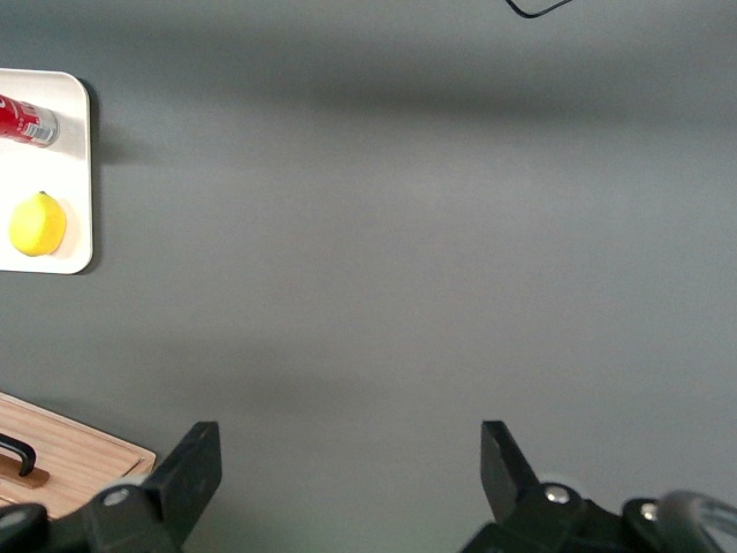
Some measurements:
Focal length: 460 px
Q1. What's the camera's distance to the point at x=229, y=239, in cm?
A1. Approx. 59.4 cm.

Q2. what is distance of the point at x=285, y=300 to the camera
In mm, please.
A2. Approx. 607 mm.

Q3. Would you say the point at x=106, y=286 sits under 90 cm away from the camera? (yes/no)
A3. Yes.

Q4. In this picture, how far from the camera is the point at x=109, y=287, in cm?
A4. Approx. 60.2 cm.

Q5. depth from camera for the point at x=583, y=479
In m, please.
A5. Approx. 0.675 m.

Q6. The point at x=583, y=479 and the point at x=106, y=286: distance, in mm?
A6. Approx. 720 mm.

